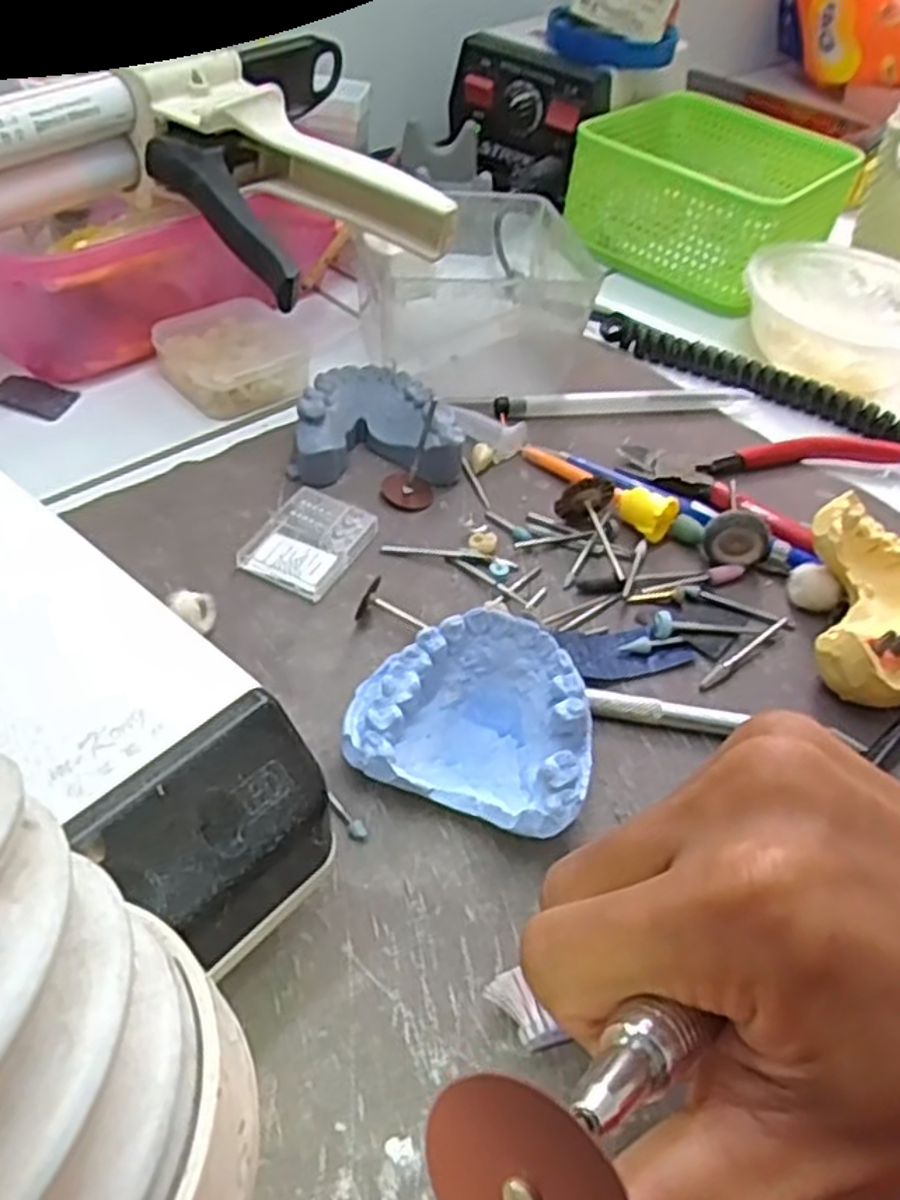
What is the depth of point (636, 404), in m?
0.411
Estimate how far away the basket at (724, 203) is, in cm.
53.3
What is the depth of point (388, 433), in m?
0.354
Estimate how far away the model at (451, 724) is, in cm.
26.0
